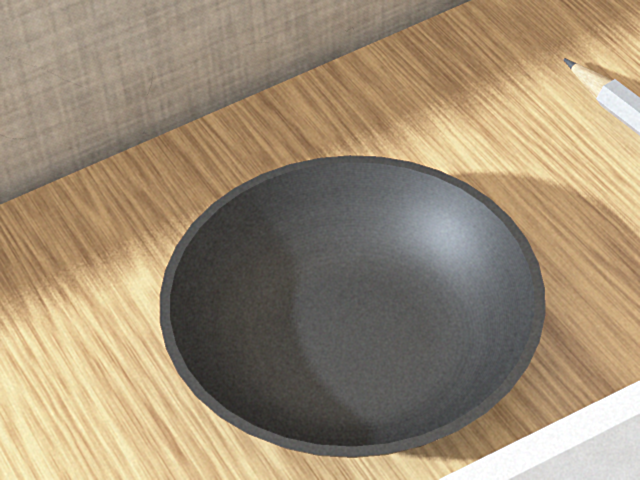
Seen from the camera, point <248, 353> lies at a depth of 40.0 cm.
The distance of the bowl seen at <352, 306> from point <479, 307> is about 3.7 cm.
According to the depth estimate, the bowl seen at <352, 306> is 41.1 cm from the camera.
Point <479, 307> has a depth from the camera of 40.3 cm.
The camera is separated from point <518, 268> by 39.5 cm.
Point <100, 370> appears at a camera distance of 40.4 cm.
